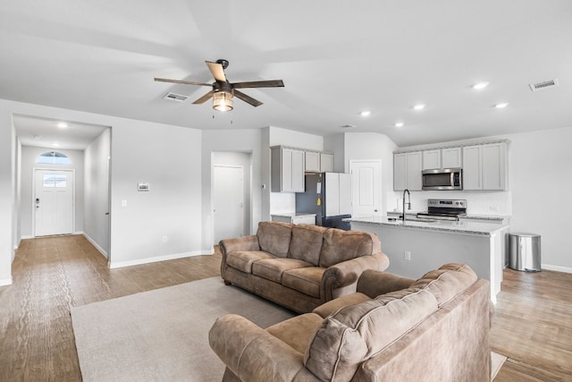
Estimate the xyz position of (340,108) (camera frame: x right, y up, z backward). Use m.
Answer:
(0.85, 1.29, -4.62)

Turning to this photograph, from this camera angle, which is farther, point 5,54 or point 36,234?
point 36,234

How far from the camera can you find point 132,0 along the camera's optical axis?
2025 mm

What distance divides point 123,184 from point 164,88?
2371 millimetres

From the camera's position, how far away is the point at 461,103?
428cm

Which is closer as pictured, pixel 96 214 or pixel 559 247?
pixel 559 247

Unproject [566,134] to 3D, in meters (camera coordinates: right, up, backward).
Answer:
(4.72, 0.95, -4.96)

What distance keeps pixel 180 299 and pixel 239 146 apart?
3360 millimetres

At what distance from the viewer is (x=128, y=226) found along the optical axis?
531 centimetres

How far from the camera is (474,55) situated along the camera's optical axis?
2.80m

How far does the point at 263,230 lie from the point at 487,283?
2.94m

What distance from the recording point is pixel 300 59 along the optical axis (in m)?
2.93

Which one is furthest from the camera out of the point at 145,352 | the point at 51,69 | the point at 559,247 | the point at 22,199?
the point at 22,199

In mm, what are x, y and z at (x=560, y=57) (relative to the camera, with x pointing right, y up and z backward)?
(2648, 1283, -2840)

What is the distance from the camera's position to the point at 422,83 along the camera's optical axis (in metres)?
3.55

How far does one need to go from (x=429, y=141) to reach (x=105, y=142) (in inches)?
266

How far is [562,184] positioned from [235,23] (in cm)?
586

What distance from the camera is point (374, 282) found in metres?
2.42

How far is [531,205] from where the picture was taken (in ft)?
17.3

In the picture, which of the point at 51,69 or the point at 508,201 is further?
the point at 508,201

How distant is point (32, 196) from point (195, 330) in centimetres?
833

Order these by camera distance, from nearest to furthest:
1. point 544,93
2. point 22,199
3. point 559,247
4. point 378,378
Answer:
point 378,378, point 544,93, point 559,247, point 22,199

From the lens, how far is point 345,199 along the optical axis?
6.13m
